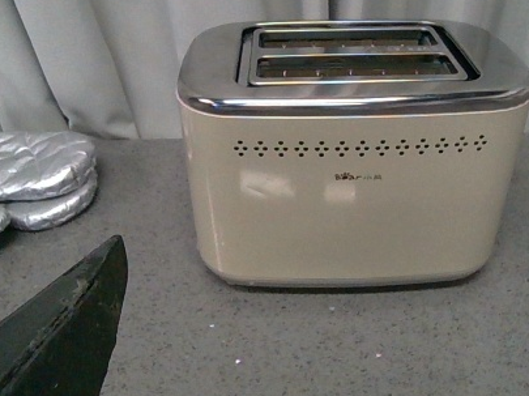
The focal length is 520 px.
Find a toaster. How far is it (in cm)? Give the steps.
Pixel: (353, 145)
Edge pixels: (186, 154), (515, 154)
Size in pixels = 515 - 186 = 329 px
True size ~ 23.4 cm
Depth = focal length * true size / size in pixels = 520 * 23.4 / 329 = 37.0 cm
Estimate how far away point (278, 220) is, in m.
0.38
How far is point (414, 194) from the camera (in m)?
0.37
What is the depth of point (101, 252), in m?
0.09
